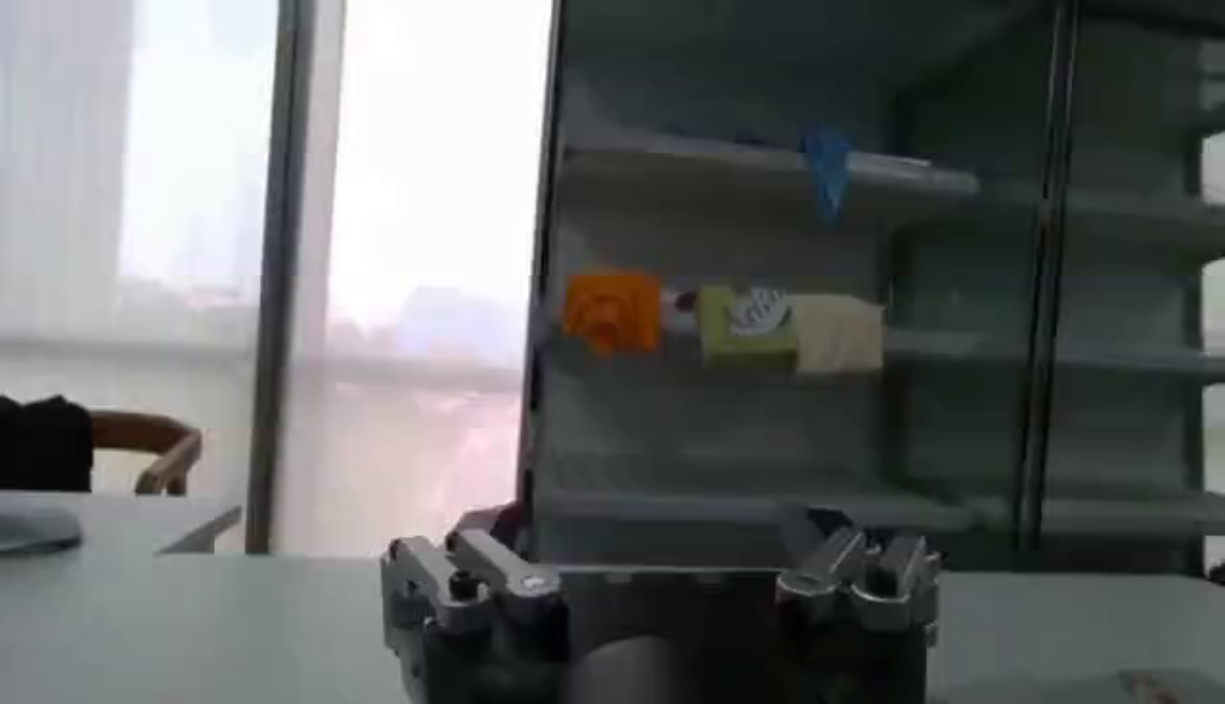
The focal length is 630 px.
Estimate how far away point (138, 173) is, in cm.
165.5
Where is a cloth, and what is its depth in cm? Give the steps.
Location: (839, 322)
Edges: (837, 295), (837, 372)
Size in the image = 372 − 295 = 77 px
Real size ≈ 15.4 cm
Depth = focal length × real size ÷ size in the image = 630 × 15.4 ÷ 77 = 126.0 cm
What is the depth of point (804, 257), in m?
1.655
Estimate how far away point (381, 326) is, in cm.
170.5
